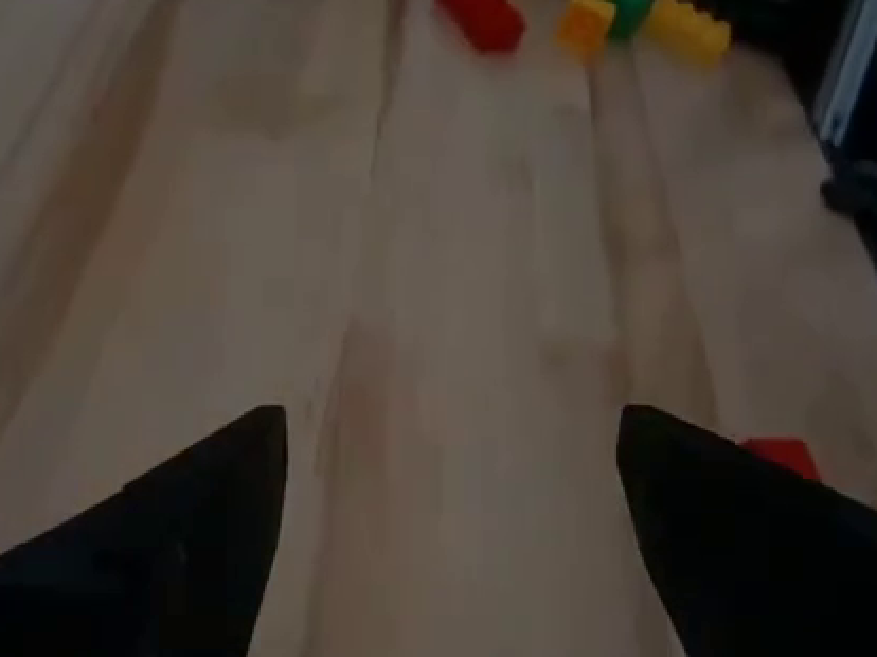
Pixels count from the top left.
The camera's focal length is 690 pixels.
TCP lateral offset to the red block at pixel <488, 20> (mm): right: 47
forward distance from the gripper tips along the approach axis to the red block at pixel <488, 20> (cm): 40.0
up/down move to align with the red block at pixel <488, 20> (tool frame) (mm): up: 90
